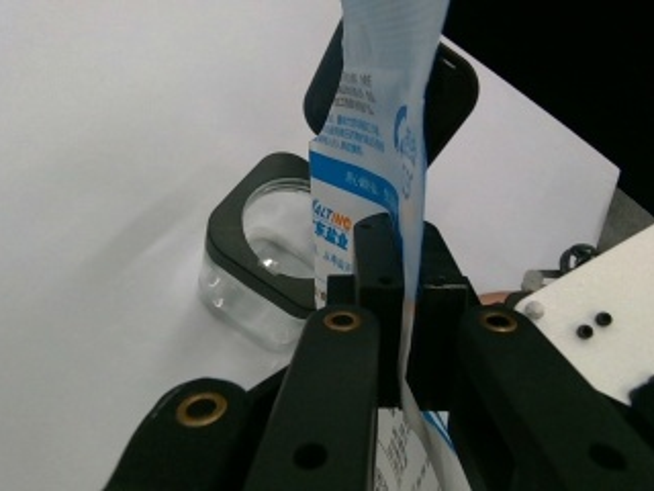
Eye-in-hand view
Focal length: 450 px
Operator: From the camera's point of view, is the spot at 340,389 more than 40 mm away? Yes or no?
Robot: yes
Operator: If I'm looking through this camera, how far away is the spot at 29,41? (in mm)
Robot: 323 mm
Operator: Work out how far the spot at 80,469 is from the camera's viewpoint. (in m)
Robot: 0.216 m
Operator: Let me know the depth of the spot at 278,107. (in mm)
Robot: 365 mm
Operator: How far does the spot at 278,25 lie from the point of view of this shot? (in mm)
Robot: 413 mm
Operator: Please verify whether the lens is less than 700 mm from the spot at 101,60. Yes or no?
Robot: yes
